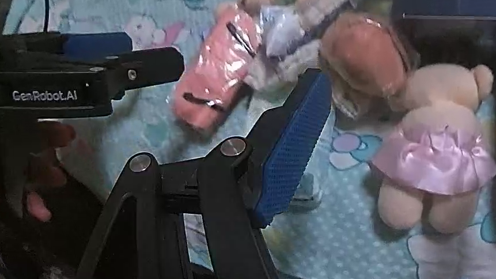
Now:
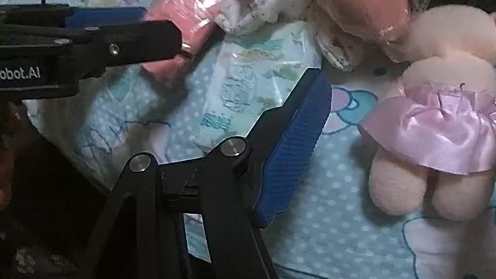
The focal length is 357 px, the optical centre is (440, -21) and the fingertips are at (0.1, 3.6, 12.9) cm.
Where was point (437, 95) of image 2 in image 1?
[428, 136]
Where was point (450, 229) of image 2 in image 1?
[444, 241]
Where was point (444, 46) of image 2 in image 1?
[433, 97]
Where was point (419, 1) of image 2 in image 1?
[411, 63]
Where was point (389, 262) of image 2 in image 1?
[397, 271]
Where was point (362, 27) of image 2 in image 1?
[367, 85]
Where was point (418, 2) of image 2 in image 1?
[411, 64]
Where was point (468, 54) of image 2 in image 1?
[452, 102]
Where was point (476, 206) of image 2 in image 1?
[463, 221]
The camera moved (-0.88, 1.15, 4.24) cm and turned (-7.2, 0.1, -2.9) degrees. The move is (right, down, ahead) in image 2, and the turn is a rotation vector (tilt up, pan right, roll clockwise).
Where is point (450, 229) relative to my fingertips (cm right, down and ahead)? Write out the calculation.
Same point in image 1: (444, 241)
Lens distortion: too large to triangulate
Depth by eye ~ 13.0 cm
Right of the camera ~ 0.4 cm
Down from the camera ~ 11.0 cm
From the fingertips = (right, down, depth) - fingertips = (0.4, 11.0, 13.0) - (0.1, 3.6, 12.9) = (0.3, 7.4, 0.1) cm
Would the fingertips close on that exact spot? no
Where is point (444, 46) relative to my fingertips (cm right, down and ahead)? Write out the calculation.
Same point in image 1: (433, 97)
Lens distortion: small
With the camera's turn undone = (433, 97) rotated by (7.2, -0.1, 2.9) degrees = (428, 49)
Disparity in x = 428 - 444 = -16 px
Pixels from centre = 428 - 440 = -12 px
Depth = (focal length * move right - pixels from centre * move ahead) / disparity = (357 * (-0.88) - (-12) * 4.24) / (-16) = (-314.16 - (-50.88)) / (-16) = -263.28 / (-16) = 16.5 cm
Right of the camera = (x - centre x) * depth / focal length = (444 - 440) * 16.5 / 357 = 0.2 cm
Down from the camera = (y - centre y) * depth / focal length = (46 - (-21)) * 16.5 / 357 = 3.1 cm
From the fingertips = (right, down, depth) - fingertips = (0.2, 3.1, 16.5) - (0.1, 3.6, 12.9) = (0.1, -0.5, 3.6) cm
Would the fingertips close on that exact spot? no
